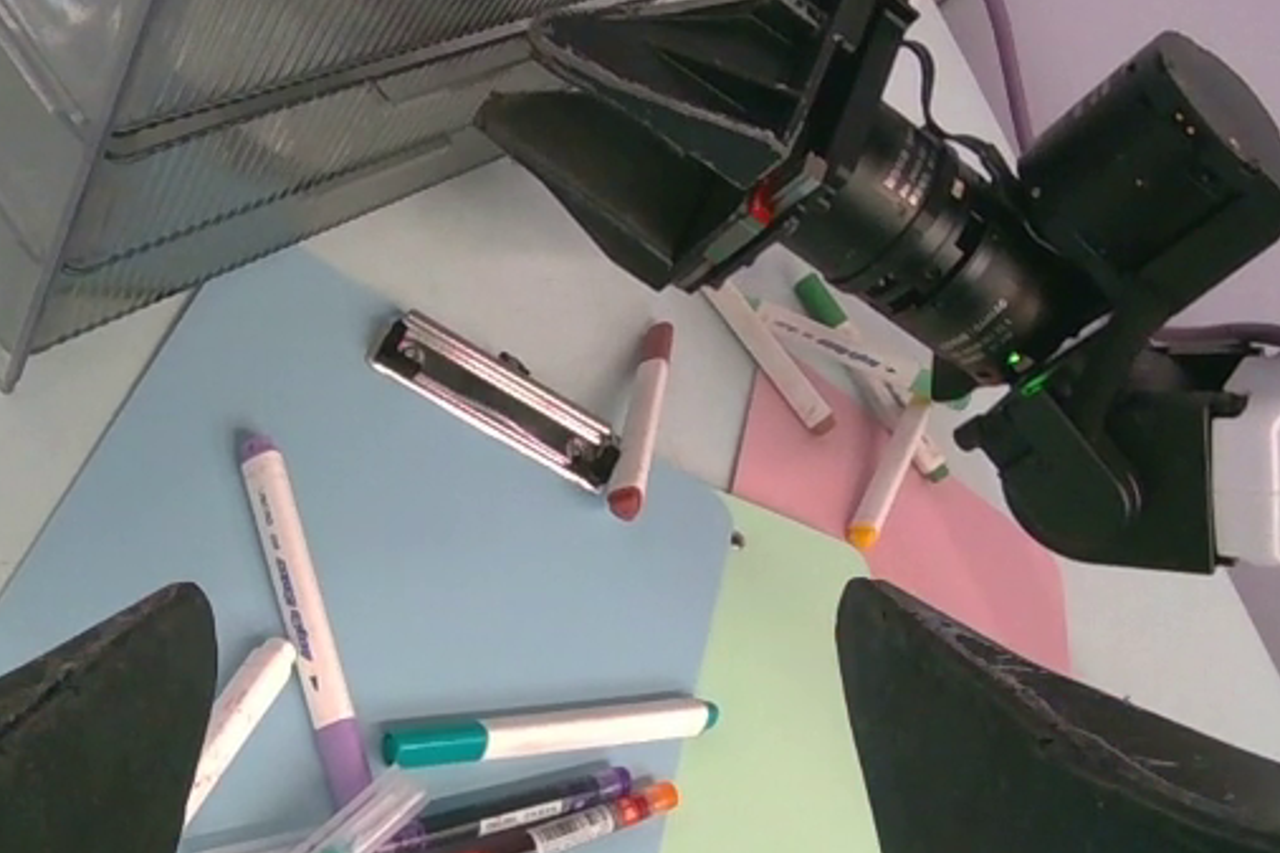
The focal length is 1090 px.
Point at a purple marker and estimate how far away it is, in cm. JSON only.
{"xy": [292, 573], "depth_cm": 32.8}
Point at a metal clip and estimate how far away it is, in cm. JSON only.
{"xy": [476, 383], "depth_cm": 39.5}
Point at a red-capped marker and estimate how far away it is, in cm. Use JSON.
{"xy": [656, 350], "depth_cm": 46.3}
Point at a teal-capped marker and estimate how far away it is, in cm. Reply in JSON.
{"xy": [499, 735], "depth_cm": 33.7}
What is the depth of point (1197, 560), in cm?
34.9
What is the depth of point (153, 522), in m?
0.322
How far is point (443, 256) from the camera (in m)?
0.433
